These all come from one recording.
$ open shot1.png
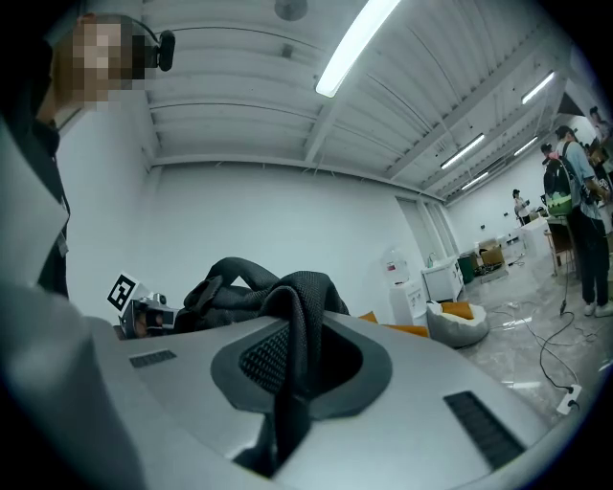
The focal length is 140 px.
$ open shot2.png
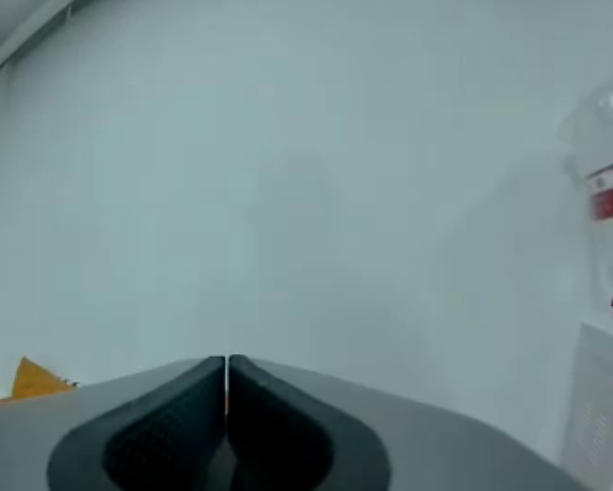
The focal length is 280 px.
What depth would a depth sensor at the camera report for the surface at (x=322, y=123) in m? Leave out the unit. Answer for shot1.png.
1.34
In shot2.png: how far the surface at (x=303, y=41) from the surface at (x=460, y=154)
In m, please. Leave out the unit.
0.59
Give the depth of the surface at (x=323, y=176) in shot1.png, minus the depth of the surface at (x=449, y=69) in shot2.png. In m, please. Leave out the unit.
1.43
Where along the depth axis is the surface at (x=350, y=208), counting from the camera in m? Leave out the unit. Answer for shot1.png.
2.10
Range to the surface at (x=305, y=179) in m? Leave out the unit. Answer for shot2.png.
0.78
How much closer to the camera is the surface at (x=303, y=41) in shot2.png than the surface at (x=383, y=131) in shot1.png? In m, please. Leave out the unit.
0.92
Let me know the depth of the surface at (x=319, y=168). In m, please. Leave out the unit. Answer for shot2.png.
0.77
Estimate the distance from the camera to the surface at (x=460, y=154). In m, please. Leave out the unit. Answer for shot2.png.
0.72
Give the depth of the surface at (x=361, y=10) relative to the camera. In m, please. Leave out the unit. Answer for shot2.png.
0.78
